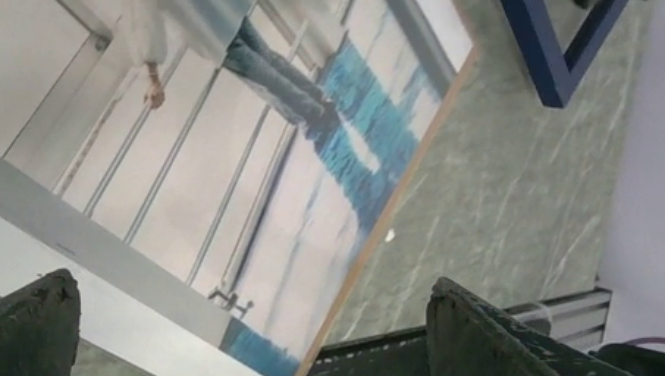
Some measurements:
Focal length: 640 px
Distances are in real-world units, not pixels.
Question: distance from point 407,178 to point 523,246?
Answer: About 216 millimeters apart.

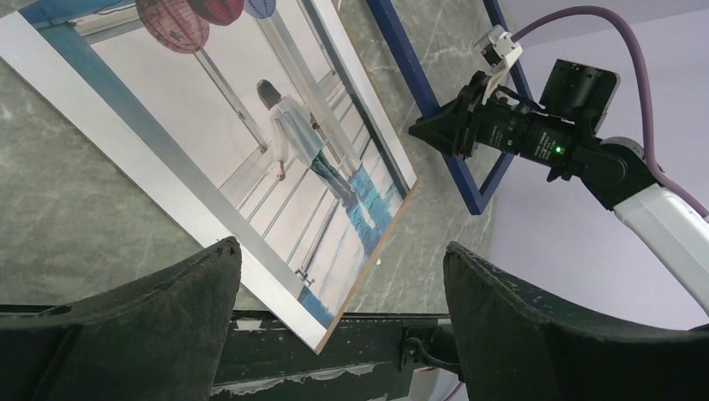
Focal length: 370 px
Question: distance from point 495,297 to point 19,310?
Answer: About 298 millimeters apart.

